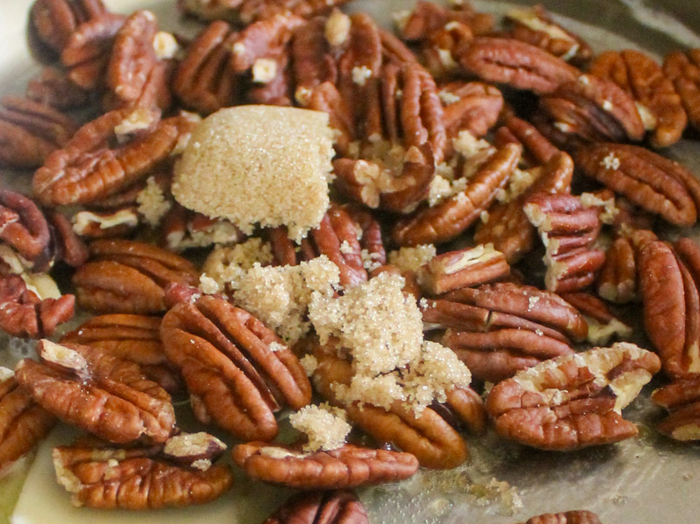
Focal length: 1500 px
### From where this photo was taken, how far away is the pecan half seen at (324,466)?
Maybe 11 inches.

